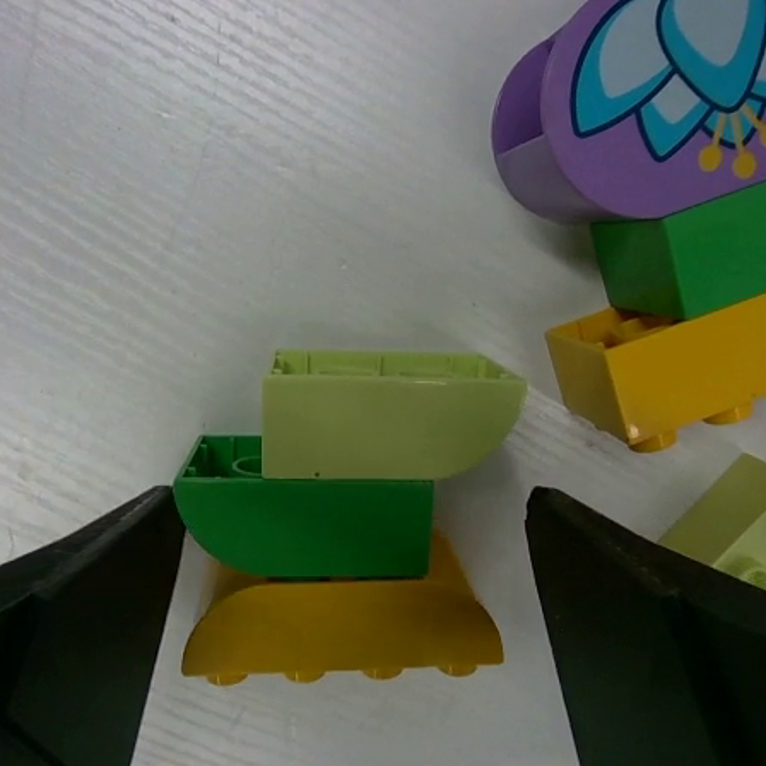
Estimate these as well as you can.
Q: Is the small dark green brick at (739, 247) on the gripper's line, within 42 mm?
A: nope
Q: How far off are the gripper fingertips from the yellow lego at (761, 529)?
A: 89 mm
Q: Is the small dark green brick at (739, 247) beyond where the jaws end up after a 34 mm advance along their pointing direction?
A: nope
